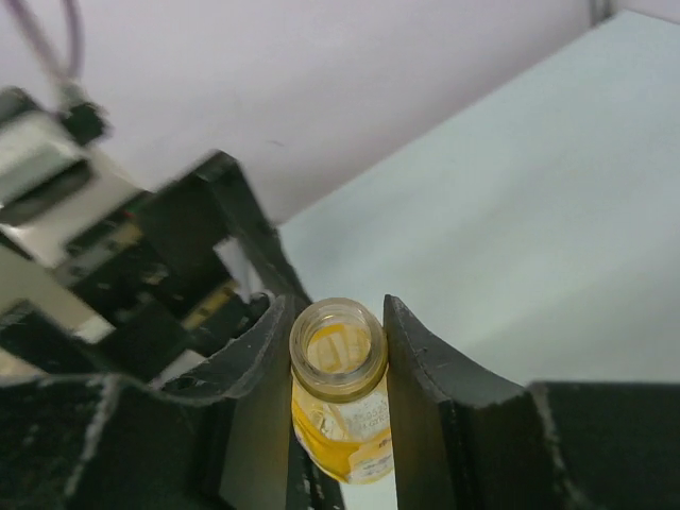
Which lies at the greater depth: the surface at column 176, row 62 or the surface at column 224, row 308? Tell me briefly.
The surface at column 176, row 62 is farther.
please estimate depth for the surface at column 265, row 339
Tell me briefly.
About 101 mm from the camera.
For this image, determine the depth of the surface at column 351, row 327. Tell me briefly.
Approximately 134 mm.
quick check: the surface at column 249, row 136 or the surface at column 150, row 248 closer to cam? Tell me briefly.
That would be the surface at column 150, row 248.
What's the camera depth reading for the surface at column 412, row 60? Tell me briefly.
Somewhere near 707 mm.
